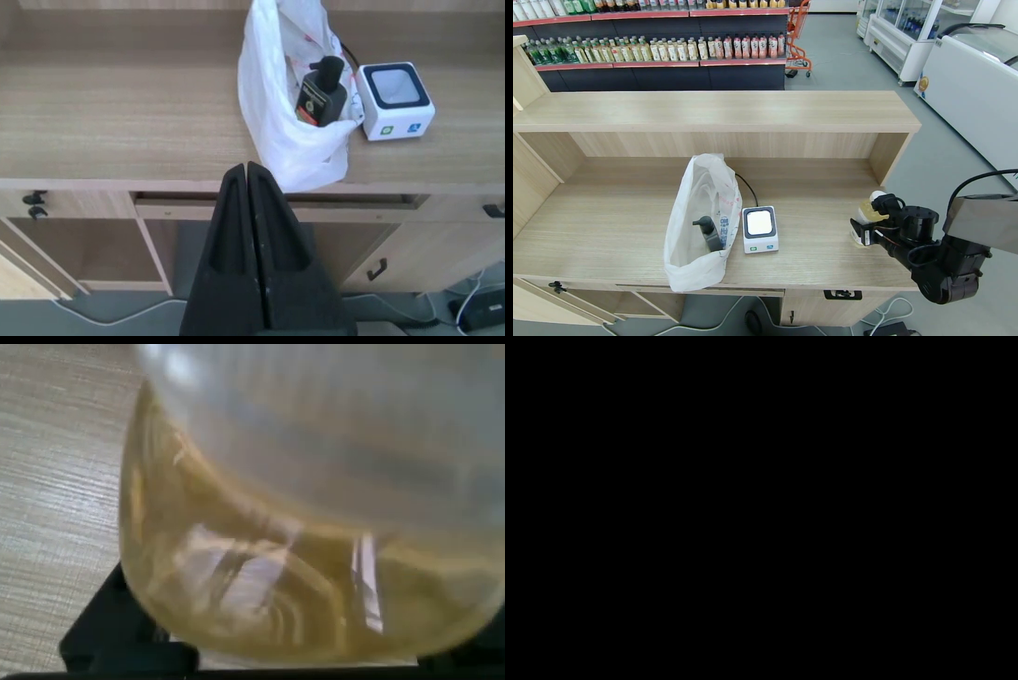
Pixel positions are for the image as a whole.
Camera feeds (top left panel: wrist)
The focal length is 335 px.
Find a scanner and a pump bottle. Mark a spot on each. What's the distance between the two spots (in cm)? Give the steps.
Scanner: pixel (393, 99), depth ≈ 52.0 cm
Pump bottle: pixel (321, 92), depth ≈ 46.8 cm
Difference in the image plane ≈ 13.1 cm
Depth difference = 52.0 − 46.8 = 5.2 cm
Straight-line distance = √(difference in the image plane² + depth difference²) = √(13.1² + 5.2²) = 14.1 cm
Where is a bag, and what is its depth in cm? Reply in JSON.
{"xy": [279, 132], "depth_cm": 41.3}
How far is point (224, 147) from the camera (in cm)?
54.0
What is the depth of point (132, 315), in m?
1.10
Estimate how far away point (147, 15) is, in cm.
75.7
